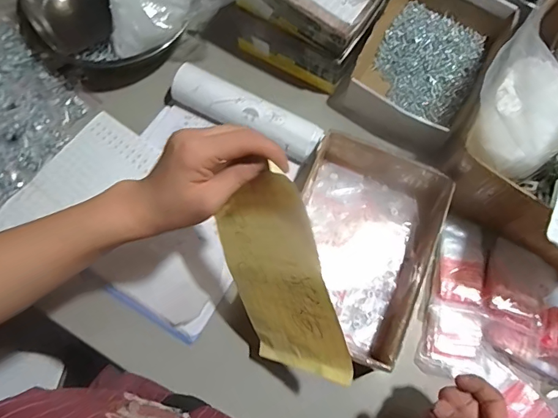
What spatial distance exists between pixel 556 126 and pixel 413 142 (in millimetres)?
174

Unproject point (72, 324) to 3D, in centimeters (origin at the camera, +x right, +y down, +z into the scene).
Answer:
(-25.5, 14.3, 52.7)

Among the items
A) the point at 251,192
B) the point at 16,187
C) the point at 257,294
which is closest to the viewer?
the point at 251,192

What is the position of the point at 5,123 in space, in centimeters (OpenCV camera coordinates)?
(-37.7, -11.8, 58.9)

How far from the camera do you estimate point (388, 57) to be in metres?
0.653

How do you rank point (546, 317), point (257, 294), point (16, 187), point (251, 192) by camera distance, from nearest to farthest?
point (251, 192), point (257, 294), point (546, 317), point (16, 187)

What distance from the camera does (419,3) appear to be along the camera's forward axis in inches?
26.74

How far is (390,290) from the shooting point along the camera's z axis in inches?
21.24

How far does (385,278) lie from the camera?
21.47 inches

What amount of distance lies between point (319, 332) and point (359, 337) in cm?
11.8

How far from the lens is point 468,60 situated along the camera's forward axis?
2.119 ft

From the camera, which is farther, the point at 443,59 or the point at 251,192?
the point at 443,59

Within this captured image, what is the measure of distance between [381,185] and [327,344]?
9.99 inches

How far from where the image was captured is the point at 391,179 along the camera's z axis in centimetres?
58.7

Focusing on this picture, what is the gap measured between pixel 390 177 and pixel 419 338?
0.703 feet

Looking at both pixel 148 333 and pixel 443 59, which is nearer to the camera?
pixel 148 333

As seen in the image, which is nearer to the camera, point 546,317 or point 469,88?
point 546,317

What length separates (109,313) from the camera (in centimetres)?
53.0

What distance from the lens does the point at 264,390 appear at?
51.9 centimetres

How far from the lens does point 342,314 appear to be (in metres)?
0.529

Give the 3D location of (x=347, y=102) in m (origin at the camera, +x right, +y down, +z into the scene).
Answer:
(0.100, -0.156, 0.628)

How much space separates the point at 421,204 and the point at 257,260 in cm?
26.2

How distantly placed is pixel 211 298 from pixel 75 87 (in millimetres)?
380
